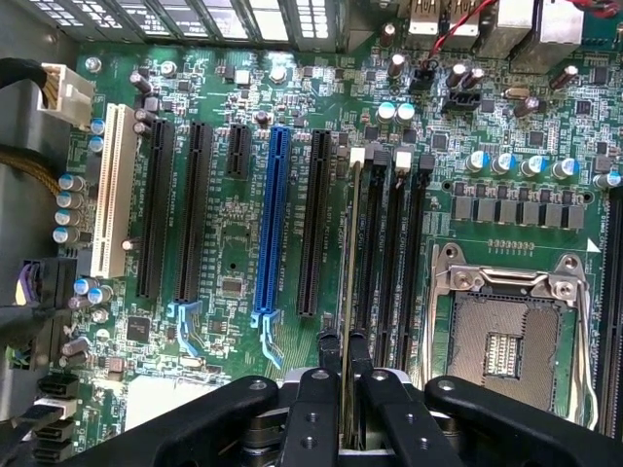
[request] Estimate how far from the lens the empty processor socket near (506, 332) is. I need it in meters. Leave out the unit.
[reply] 0.182
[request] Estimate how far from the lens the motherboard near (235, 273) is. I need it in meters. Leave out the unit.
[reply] 0.195
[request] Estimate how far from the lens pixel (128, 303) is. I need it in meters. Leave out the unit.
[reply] 0.199
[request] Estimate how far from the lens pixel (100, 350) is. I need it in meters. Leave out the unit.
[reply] 0.200
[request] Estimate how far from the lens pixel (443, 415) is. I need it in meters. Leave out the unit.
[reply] 0.098
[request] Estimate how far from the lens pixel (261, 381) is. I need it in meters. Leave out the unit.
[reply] 0.103
